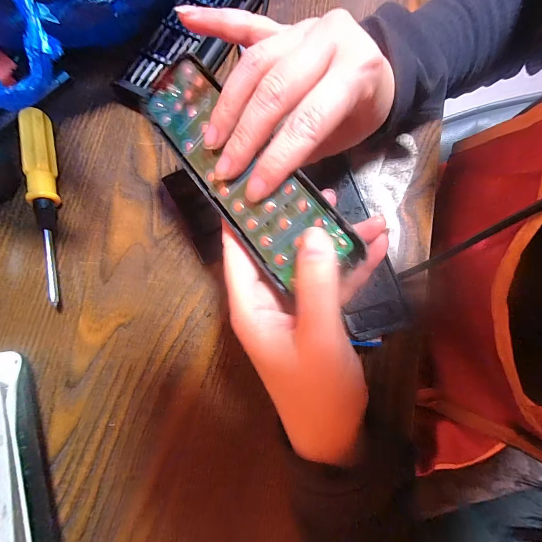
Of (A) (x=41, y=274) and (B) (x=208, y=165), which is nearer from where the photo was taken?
(B) (x=208, y=165)

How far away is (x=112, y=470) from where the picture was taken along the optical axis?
18.9 centimetres

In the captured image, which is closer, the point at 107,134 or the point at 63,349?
the point at 63,349

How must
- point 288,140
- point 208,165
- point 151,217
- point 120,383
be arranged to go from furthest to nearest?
point 151,217 > point 120,383 > point 208,165 > point 288,140

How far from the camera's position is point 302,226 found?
0.135 metres

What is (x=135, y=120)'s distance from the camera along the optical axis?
0.792 feet

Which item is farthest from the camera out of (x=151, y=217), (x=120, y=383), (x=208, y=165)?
(x=151, y=217)

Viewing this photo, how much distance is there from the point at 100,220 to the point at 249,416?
0.188m

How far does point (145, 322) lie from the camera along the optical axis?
0.210m

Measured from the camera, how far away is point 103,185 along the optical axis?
230 mm

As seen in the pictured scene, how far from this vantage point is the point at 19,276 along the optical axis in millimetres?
213

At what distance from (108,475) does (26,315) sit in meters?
0.127

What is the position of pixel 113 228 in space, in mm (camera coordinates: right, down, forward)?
(-124, -34, 222)

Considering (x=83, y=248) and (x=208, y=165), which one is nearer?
(x=208, y=165)

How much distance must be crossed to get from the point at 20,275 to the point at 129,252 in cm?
8.1

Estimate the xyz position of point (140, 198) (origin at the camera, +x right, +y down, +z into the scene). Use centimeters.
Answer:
(-10.5, -5.9, 22.8)

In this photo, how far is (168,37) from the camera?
24.3 centimetres

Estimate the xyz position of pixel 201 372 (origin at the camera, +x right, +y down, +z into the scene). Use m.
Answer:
(-0.050, 0.073, 0.203)

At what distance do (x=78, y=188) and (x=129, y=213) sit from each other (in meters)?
0.048

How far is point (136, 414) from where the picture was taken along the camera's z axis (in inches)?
7.74

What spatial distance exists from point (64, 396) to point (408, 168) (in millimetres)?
303

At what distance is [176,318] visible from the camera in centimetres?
21.1

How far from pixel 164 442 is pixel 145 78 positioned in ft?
0.922
